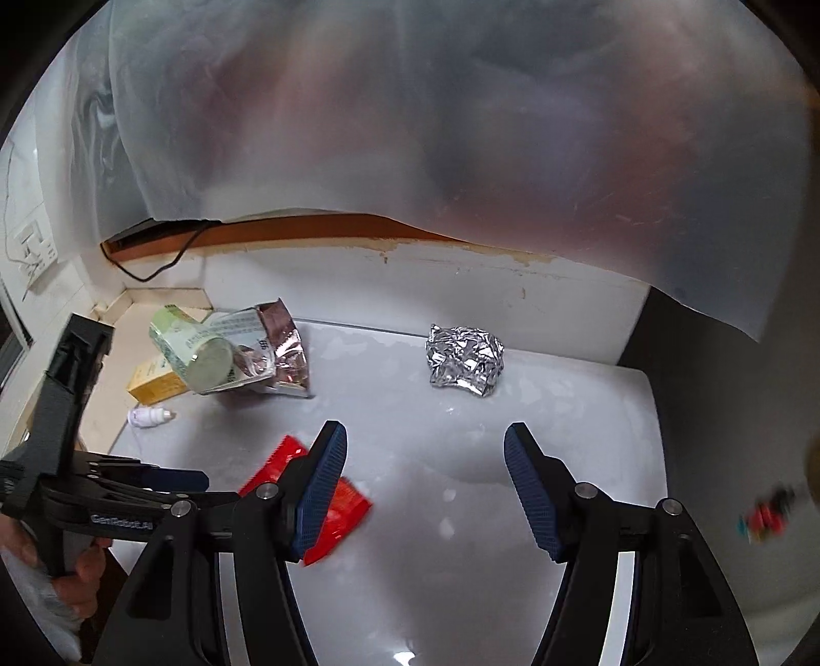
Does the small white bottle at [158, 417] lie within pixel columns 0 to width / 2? yes
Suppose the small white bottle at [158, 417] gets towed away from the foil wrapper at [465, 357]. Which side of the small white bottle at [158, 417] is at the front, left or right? left
